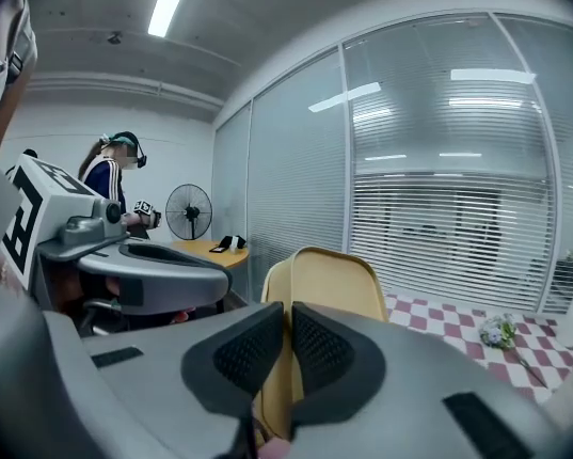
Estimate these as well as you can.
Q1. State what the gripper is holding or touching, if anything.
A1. A tan, tray-like object

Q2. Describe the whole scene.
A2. A wide-angle view from a gripper shows an indoor room with large glass partitions and horizontal blinds along one side. At the left, a person wearing a headset stands near grey equipment and a white block with black markings. A fan stands in the background, and a bunch of flowers lies on a checkered surface at the right.

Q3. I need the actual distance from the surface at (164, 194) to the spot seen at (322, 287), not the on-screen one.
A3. The distance is about 2.57 m.

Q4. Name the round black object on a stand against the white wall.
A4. A fan

